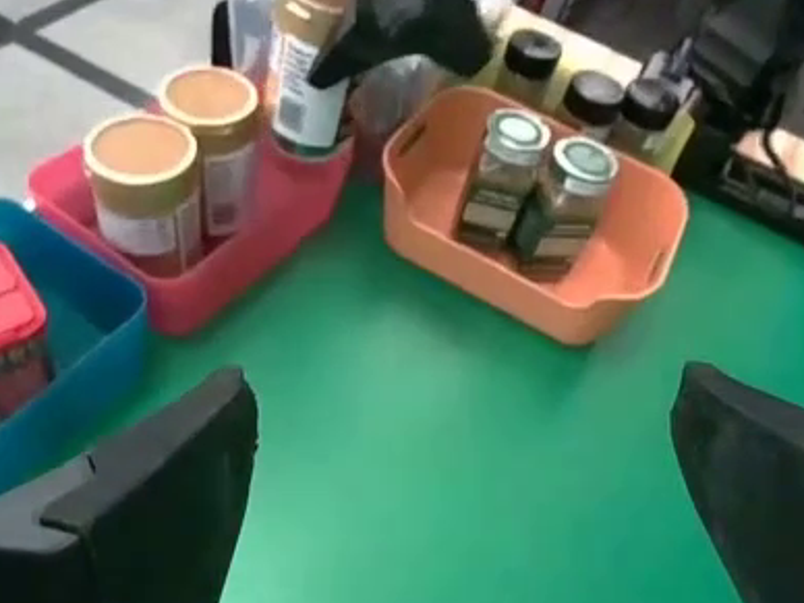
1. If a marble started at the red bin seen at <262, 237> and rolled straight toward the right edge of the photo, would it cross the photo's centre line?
yes
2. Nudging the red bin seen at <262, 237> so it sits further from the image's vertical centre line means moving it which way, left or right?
left
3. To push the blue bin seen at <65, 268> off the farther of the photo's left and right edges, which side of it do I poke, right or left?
left
